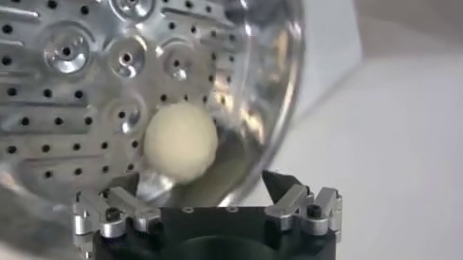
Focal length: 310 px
Edge to edge, the baozi spans 2.8 inches.
From where the picture was taken, the baozi is about 11.2 inches away.
distance from the baozi @ (181, 145) to the steamer @ (67, 53) is roughly 4.9 inches
In this image, the depth of the steamer is roughly 9.7 inches.
